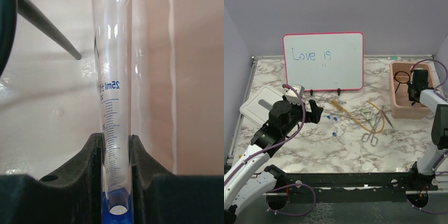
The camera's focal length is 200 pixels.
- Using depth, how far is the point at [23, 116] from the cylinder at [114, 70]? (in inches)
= 3.9
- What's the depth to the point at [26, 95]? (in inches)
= 6.8
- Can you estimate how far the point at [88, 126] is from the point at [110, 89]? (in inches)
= 3.1
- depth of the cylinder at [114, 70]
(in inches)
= 4.6
